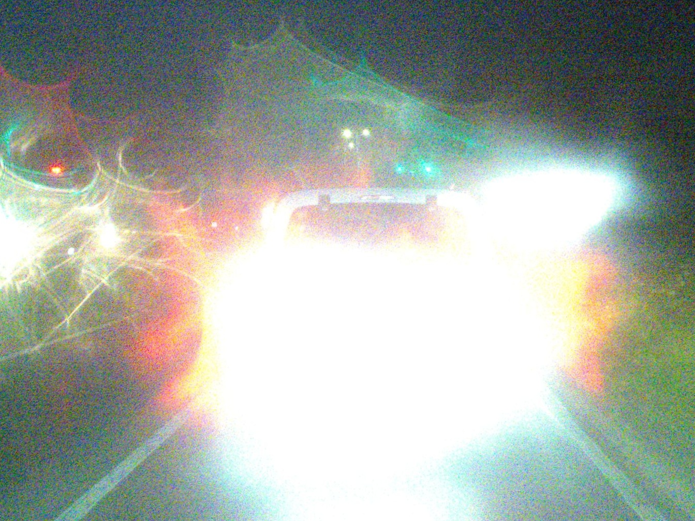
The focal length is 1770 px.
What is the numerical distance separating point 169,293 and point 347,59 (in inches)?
72.8

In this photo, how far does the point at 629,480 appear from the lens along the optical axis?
416 inches

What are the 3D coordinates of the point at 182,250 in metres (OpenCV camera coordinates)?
(-1.04, -0.06, 11.23)

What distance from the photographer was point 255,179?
36.9 feet

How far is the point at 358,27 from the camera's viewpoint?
11205mm

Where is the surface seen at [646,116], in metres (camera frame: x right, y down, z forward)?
(6.80, -3.25, 40.15)

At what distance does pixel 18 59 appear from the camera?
101ft

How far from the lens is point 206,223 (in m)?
11.1

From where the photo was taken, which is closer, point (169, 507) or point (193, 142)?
point (169, 507)

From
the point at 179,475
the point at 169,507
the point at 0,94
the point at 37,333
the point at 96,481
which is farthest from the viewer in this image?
the point at 0,94

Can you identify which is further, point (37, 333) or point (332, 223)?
point (37, 333)

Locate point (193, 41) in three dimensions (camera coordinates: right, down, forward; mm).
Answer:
(-963, -1363, 11120)

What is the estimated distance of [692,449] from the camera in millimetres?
10630

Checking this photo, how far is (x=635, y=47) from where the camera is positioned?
40243 mm

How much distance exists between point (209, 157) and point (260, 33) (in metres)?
0.85

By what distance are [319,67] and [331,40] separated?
0.20m

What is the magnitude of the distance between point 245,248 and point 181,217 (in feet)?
1.47

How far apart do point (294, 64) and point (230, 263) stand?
1305 millimetres

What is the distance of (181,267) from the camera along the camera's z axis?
11199mm

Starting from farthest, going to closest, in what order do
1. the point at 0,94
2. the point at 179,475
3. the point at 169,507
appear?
1. the point at 0,94
2. the point at 179,475
3. the point at 169,507

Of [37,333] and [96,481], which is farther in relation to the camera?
[37,333]

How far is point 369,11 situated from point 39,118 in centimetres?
2043

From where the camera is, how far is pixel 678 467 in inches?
407
